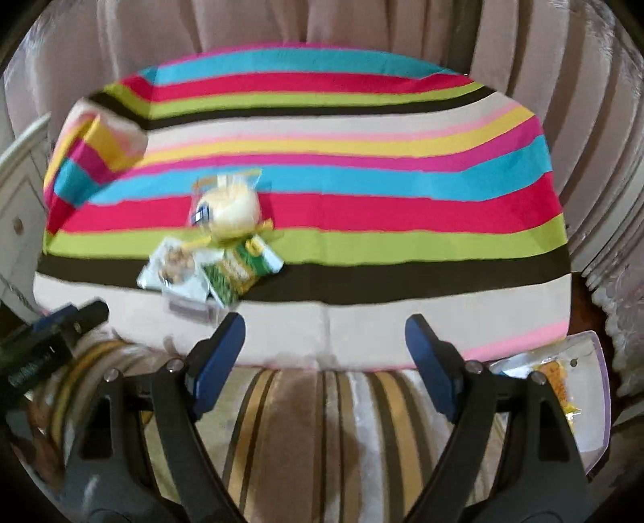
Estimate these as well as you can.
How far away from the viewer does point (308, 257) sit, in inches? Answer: 9.5 in.
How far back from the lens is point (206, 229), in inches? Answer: 9.1 in.
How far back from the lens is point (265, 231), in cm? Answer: 25.0 cm.
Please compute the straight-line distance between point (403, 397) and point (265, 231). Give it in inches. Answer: 7.8 in.
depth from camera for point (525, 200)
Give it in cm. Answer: 28.2 cm.
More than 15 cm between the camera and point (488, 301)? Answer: Yes.
